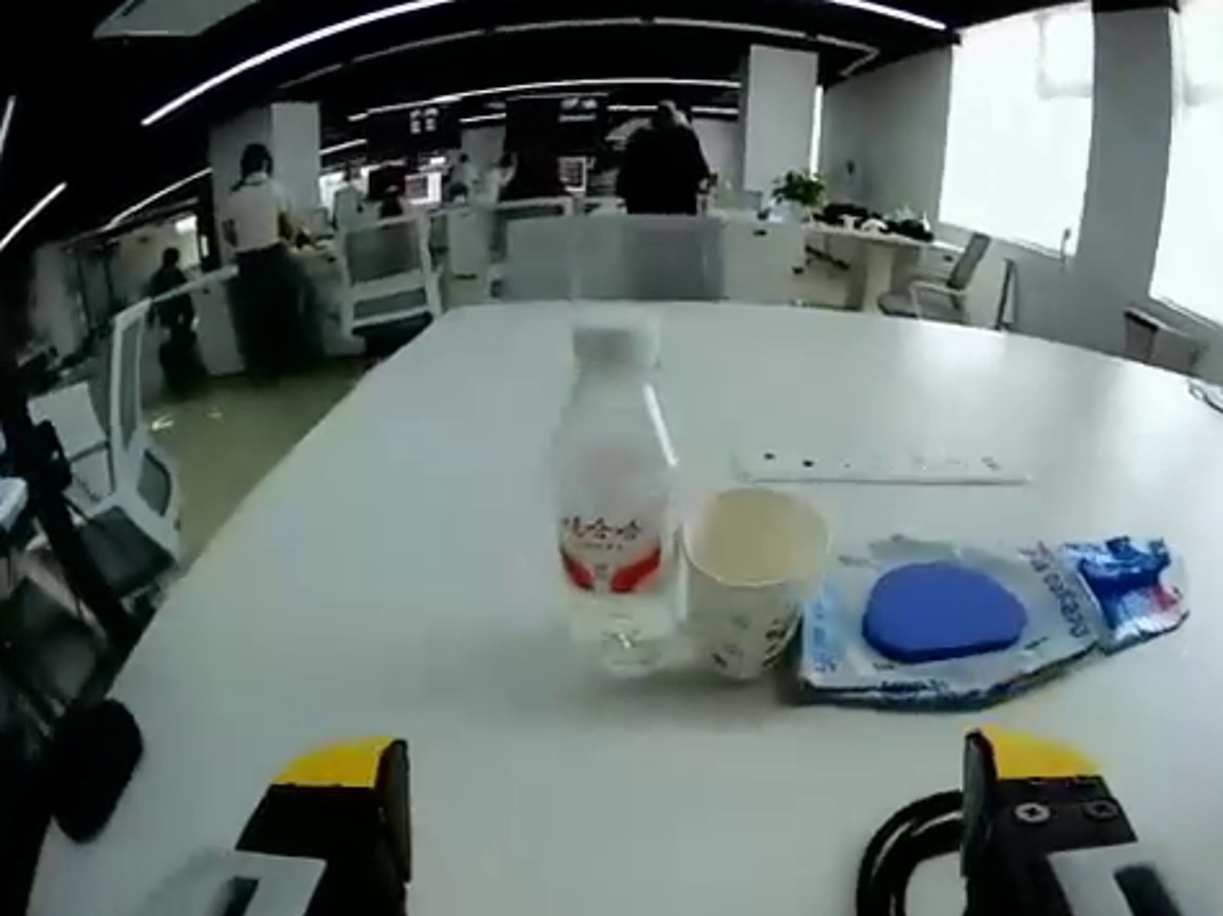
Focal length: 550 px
distance from the bottle @ (610, 455) to the blue disc @ (943, 610) is roughly 0.22 m
Of the bottle @ (610, 455) and the blue disc @ (943, 610), the camera is closer to the bottle.
To fit around the bottle @ (610, 455), the fingers should spread 0.04 m.
